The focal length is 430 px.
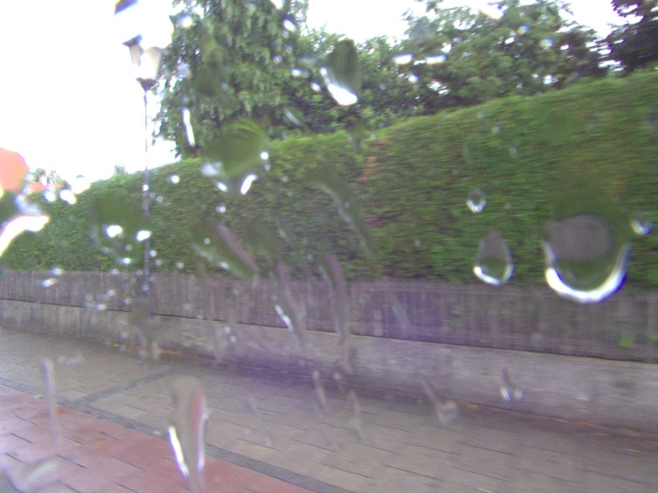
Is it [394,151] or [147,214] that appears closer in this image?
[394,151]

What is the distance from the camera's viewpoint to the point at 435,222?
12.8 ft

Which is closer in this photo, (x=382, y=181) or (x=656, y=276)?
(x=656, y=276)

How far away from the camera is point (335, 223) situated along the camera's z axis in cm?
443

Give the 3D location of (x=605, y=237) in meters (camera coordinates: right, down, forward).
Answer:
(2.04, -0.06, 3.25)

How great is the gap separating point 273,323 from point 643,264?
3468mm

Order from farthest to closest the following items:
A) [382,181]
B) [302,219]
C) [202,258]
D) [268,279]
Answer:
1. [202,258]
2. [268,279]
3. [302,219]
4. [382,181]

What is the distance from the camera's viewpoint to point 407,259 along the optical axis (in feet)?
13.3

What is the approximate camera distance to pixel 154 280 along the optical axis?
6016 millimetres

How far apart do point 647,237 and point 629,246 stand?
4.7 inches

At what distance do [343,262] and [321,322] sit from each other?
68cm

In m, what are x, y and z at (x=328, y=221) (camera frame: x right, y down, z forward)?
(-0.01, -0.25, 4.48)

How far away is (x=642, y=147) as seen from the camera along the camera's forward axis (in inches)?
123

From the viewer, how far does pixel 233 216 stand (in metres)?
5.16

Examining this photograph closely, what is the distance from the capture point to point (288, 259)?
482 cm

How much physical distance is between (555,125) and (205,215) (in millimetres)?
3933

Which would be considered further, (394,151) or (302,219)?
(302,219)

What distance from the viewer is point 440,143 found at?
3917 mm

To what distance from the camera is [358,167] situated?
4327 mm

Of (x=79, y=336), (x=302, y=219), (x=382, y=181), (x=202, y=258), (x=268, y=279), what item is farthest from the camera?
(x=79, y=336)

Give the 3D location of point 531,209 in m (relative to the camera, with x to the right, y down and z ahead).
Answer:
(1.62, -0.29, 3.51)

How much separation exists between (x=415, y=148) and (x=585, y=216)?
1.50 m

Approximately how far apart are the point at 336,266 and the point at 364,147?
119 cm
